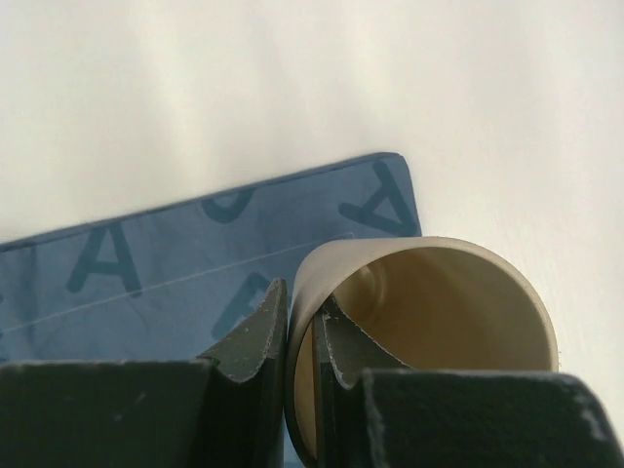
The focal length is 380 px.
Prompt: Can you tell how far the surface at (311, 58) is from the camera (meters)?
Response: 0.281 meters

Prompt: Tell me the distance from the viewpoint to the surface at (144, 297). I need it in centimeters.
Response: 26.5 centimeters

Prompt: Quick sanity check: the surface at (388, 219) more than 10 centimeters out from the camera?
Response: yes

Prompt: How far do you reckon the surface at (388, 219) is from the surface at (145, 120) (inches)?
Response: 7.4 inches

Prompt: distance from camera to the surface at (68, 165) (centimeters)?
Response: 26.0 centimeters

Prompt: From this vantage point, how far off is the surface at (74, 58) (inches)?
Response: 10.3 inches

